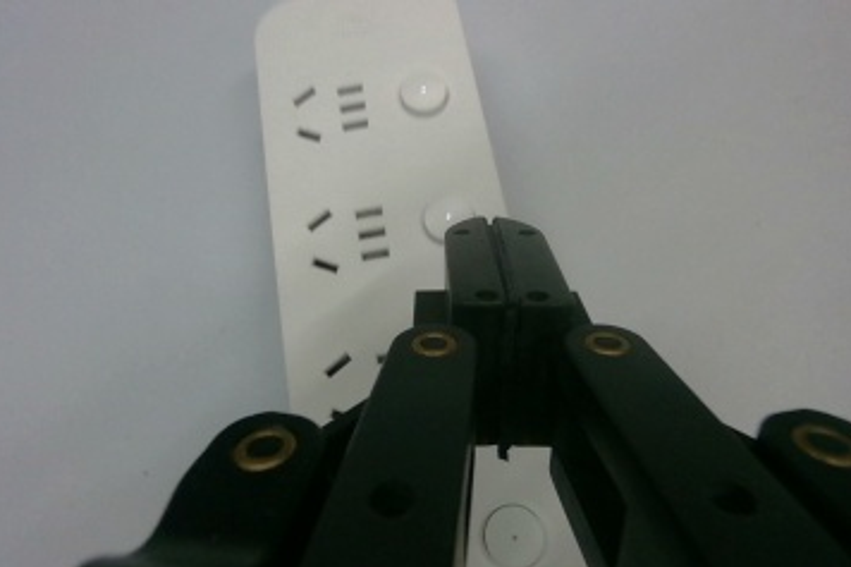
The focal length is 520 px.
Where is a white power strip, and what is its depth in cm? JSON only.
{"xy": [378, 154], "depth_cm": 16.0}
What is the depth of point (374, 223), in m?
0.154
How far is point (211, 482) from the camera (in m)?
0.055
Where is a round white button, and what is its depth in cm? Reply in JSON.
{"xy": [515, 532], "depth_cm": 13.0}
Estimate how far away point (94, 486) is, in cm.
15.9
